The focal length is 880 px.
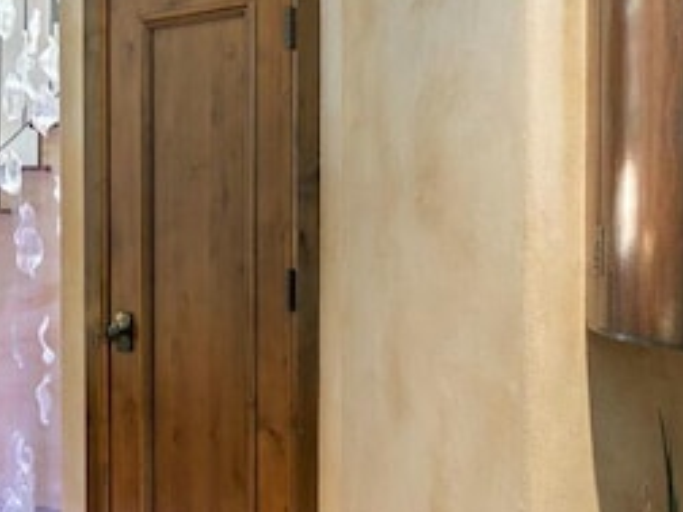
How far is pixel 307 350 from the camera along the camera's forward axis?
2621 millimetres

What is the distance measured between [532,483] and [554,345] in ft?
0.82

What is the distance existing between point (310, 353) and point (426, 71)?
95cm

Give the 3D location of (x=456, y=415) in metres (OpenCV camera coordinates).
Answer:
(0.23, 0.34, 1.93)

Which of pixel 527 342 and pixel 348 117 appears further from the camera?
pixel 348 117

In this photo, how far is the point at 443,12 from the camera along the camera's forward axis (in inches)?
77.8

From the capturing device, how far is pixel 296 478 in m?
2.65

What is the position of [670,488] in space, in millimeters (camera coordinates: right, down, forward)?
(594, 430, 1764)

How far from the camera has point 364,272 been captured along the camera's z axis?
2.41 metres

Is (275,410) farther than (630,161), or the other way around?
(275,410)

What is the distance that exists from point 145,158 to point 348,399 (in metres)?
1.04

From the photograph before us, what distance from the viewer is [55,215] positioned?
187 inches

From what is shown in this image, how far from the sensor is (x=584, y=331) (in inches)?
66.4

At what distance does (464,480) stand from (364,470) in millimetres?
565

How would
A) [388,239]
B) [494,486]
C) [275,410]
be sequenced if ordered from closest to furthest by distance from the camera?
[494,486] < [388,239] < [275,410]

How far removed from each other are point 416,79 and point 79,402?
1710 mm

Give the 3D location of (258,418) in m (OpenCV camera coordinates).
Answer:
(-0.26, 0.50, 2.72)

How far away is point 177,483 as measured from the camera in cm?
287

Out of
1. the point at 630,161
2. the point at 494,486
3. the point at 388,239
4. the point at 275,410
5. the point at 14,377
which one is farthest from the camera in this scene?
the point at 14,377

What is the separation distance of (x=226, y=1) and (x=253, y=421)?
131cm

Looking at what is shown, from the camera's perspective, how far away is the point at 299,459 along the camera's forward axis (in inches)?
104

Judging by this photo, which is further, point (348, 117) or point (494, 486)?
point (348, 117)

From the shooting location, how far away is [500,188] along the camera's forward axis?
5.76 ft
